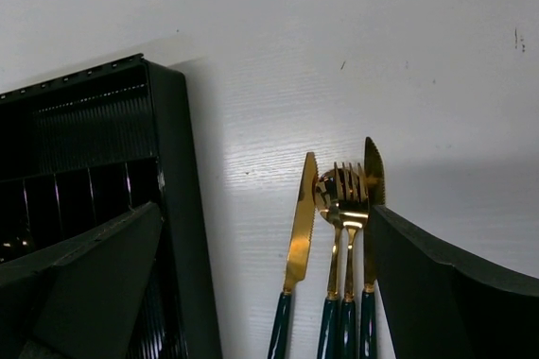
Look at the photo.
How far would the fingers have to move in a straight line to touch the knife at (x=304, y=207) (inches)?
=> about 6.0 inches
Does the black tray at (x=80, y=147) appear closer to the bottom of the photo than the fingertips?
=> no
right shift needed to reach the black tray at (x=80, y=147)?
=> no
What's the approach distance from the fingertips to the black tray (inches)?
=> about 6.6 inches
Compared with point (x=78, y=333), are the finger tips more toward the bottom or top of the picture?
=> top
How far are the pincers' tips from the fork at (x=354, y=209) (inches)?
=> about 5.6 inches
